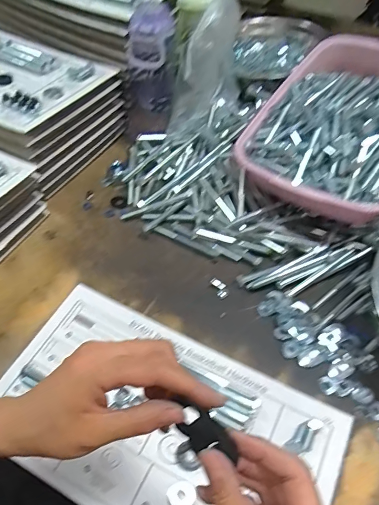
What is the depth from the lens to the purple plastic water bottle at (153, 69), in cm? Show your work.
Edge pixels: (151, 0), (149, 133)
Physical size across the line of sight ~ 22.1 cm
Size in the image = sqrt((151 - 149)**2 + (133 - 0)**2) = 133 px
Focal length ~ 400 px
Distance from the camera = focal length * physical size / size in the image = 400 * 22.1 / 133 = 66.5 cm
